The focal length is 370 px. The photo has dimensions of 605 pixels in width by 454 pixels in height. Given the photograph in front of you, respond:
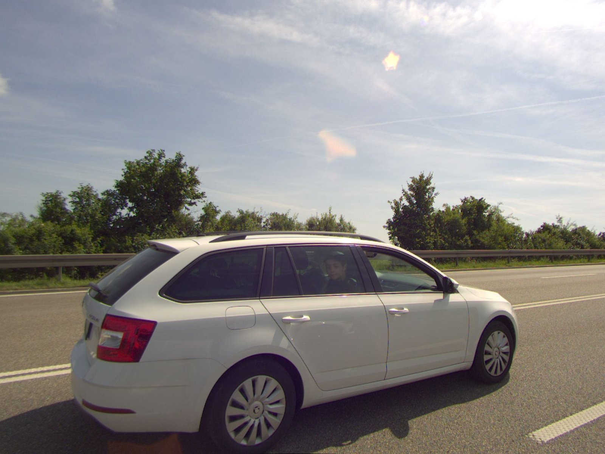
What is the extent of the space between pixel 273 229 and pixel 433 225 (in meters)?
9.88

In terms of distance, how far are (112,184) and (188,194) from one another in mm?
2854

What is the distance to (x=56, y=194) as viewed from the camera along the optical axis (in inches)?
513

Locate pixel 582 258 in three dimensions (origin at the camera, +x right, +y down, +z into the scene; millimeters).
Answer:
(16999, 1849, 22743)

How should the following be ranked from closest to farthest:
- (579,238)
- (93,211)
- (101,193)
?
(93,211) → (101,193) → (579,238)

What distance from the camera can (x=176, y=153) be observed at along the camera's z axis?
48.0ft

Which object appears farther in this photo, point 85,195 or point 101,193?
point 101,193

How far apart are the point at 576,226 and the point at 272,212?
25.7m

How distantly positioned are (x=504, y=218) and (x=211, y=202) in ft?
66.8

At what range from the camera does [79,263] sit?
2151mm

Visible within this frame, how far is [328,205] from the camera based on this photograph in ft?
62.1

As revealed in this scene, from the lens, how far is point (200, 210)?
14971 mm

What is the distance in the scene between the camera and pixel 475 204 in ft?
77.5

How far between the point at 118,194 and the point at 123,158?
1.82 meters

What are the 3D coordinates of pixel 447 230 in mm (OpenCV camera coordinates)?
(8480, 222, 21957)

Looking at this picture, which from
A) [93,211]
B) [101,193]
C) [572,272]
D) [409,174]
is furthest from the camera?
[409,174]

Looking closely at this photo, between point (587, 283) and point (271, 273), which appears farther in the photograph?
point (587, 283)

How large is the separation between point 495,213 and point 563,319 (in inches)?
735

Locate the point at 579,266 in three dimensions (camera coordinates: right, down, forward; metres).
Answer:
(13.50, 1.85, 18.31)

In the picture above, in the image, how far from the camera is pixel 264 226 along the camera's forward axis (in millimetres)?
17708

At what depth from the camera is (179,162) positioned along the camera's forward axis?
47.9 ft

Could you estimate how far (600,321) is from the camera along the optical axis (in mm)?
6508
